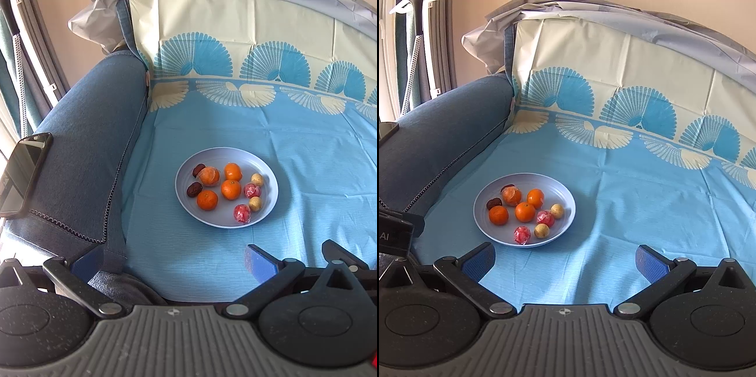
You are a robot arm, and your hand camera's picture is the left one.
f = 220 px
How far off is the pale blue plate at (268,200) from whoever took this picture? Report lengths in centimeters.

38.9 centimeters

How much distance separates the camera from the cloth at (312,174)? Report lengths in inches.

17.2 inches

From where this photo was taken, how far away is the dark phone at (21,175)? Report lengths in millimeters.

250 millimeters

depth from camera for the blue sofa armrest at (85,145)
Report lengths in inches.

13.2 inches

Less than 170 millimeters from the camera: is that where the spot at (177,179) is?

no

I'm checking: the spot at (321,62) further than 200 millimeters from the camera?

yes

